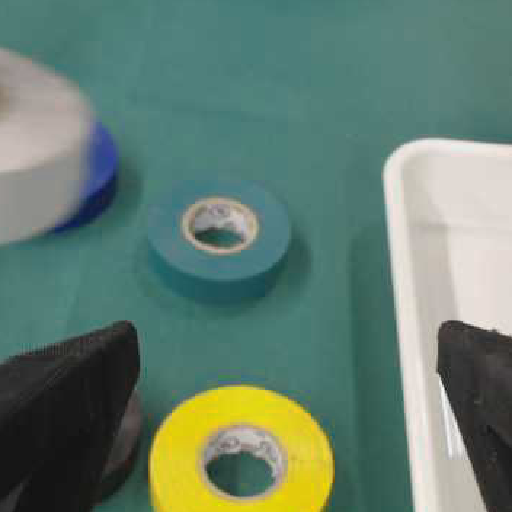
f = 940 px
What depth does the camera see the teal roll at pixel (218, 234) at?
0.478 m.
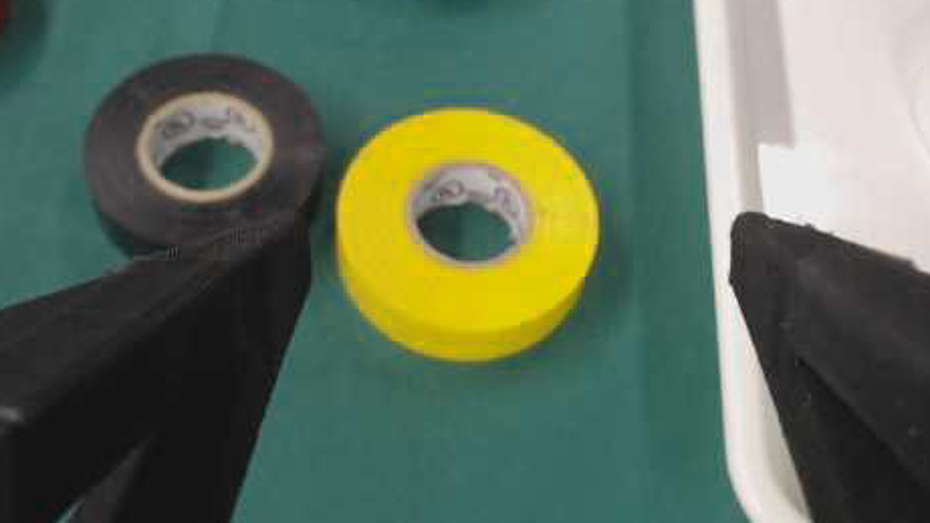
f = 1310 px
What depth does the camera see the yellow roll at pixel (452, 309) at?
0.352 m.
